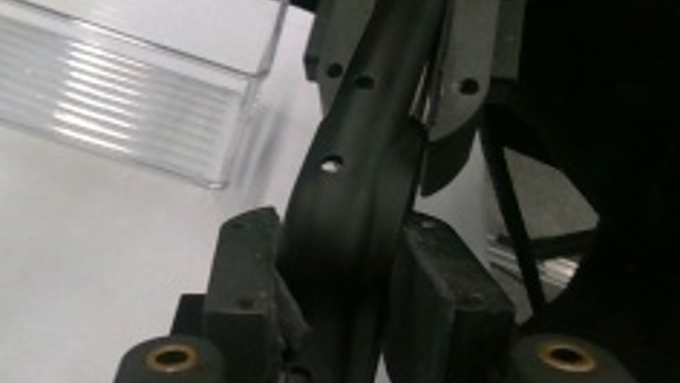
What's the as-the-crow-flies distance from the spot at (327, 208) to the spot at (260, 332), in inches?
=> 0.8 inches
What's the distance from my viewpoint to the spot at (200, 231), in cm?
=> 30.2 centimetres
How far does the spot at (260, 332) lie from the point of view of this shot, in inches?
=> 2.8 inches
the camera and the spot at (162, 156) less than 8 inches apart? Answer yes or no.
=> no
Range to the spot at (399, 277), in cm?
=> 8.7 centimetres
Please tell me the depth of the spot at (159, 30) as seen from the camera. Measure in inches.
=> 16.2 inches
